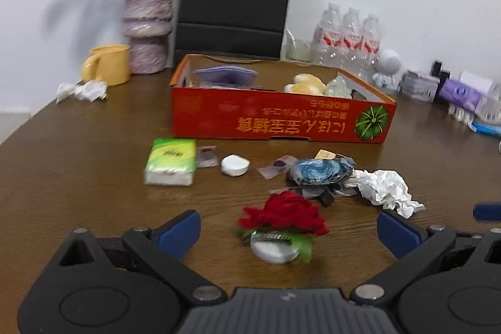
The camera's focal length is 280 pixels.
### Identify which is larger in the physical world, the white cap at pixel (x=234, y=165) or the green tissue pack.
The green tissue pack.

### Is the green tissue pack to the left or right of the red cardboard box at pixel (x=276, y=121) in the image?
Left.

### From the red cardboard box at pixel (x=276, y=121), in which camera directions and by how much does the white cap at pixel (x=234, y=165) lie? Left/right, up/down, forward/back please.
4 cm left, then 5 cm down, then 8 cm back.

